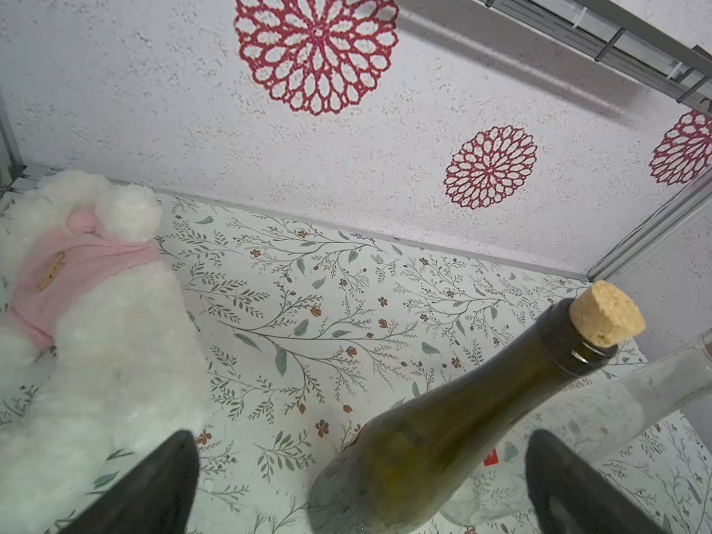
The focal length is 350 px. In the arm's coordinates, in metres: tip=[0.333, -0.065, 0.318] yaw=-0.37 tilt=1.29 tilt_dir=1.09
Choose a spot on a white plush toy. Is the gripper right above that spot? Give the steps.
White plush toy: at (82, 347)
Spot straight below the gripper: below the image
Gap right in the image: about -0.168 m
Gap up in the image: about 0.125 m
Image right, in the arm's axes = (cos(yaw), sin(yaw)) = (cos(-0.37), sin(-0.37)) = (0.932, -0.362)
Image up, in the arm's axes = (-sin(yaw), cos(yaw)) = (0.362, 0.932)
Move = gap right * image right + gap up * image up = -0.168 * (0.932, -0.362) + 0.125 * (0.362, 0.932) = (-0.111, 0.177) m
Target = tip + move = (0.333, -0.065) + (-0.111, 0.177) = (0.222, 0.112) m
Distance to move = sqrt((-0.111)^2 + 0.177^2) = 0.209 m
Lined up (within 0.02 m)? 0.209 >= 0.02, so no
